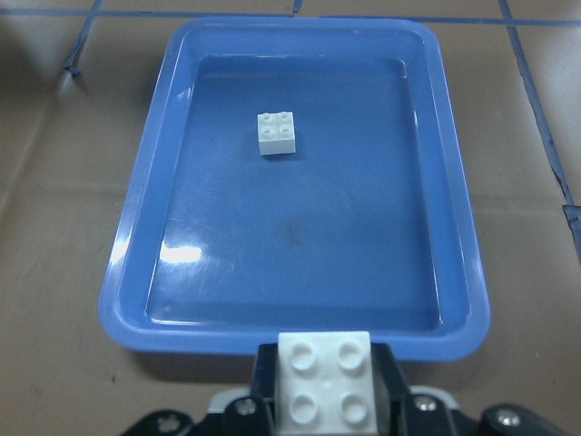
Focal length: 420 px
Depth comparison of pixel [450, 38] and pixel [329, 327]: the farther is pixel [450, 38].
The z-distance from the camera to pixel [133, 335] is 28 cm.
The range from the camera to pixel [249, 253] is 34 cm.
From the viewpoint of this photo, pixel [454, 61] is 44 cm away.
